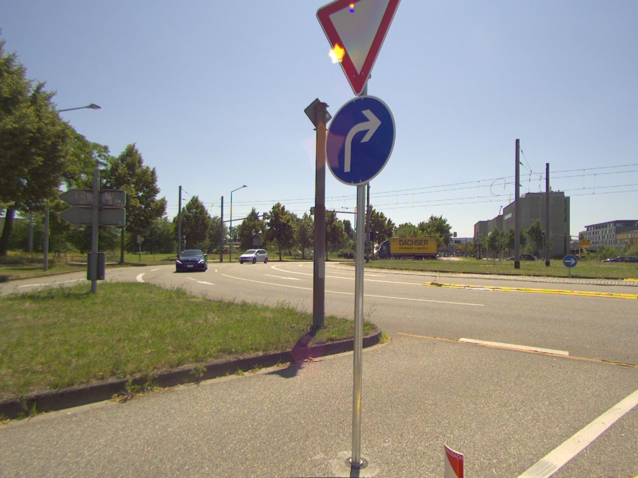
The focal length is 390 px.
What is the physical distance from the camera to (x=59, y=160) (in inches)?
814

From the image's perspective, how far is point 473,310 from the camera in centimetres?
896

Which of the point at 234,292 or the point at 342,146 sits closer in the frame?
the point at 342,146

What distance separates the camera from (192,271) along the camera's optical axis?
23635mm

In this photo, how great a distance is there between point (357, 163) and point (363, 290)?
10.8m

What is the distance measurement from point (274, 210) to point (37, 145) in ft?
151

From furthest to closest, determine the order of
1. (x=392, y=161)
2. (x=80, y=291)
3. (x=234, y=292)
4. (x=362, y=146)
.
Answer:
(x=234, y=292) > (x=80, y=291) > (x=362, y=146) > (x=392, y=161)

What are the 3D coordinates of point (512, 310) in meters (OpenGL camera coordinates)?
(4.47, -1.59, -8.93)

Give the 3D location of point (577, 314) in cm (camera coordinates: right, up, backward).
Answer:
(571, -160, -847)

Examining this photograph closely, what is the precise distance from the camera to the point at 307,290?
1359 cm

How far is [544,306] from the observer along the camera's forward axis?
954 centimetres

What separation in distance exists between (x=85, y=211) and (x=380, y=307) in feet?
28.5

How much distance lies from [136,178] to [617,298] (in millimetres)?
41630

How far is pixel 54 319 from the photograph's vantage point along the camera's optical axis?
23.0 feet

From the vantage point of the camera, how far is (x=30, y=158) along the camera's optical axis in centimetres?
1920

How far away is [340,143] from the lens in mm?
2883

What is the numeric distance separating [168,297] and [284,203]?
56604 mm

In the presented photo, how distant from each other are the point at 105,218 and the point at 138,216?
30.6m

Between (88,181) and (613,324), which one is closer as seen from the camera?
(613,324)

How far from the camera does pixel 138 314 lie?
7.55 metres

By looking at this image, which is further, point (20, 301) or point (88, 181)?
point (88, 181)

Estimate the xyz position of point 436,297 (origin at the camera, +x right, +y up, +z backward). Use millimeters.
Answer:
(3457, -1643, -11382)

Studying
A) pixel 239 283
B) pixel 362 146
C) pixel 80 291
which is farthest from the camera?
pixel 239 283
